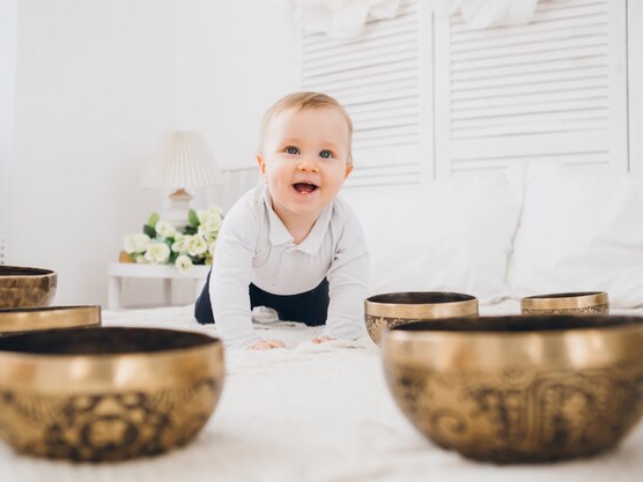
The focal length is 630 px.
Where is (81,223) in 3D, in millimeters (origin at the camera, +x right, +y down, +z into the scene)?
(-1228, -89, 3213)

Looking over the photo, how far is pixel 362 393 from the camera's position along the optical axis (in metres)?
0.67

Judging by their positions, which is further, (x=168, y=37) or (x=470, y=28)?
(x=168, y=37)

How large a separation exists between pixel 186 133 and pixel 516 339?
293 centimetres

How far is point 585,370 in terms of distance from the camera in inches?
15.4

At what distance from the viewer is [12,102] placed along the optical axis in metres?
2.69

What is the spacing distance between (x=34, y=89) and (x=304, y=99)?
200 cm

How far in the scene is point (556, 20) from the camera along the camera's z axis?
8.35 feet

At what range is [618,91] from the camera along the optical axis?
2.44 meters

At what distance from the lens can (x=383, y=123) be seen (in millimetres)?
2897

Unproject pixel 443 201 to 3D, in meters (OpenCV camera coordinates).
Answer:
(0.42, -0.13, 2.16)

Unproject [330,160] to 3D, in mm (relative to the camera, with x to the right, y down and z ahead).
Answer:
(21, -195, 1518)

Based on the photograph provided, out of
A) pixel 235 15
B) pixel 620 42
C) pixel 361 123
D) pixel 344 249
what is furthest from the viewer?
pixel 235 15

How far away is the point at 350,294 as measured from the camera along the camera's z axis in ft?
4.95

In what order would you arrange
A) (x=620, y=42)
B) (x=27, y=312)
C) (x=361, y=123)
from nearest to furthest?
(x=27, y=312) < (x=620, y=42) < (x=361, y=123)

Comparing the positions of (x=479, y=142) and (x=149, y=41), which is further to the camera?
(x=149, y=41)

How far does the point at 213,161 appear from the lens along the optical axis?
319 cm

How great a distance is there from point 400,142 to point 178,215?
3.64ft

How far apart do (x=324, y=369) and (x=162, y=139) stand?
2.57m

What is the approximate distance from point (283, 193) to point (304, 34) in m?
1.86

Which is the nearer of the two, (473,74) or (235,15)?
(473,74)

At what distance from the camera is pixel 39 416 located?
40 centimetres

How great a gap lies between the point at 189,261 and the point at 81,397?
2.35m
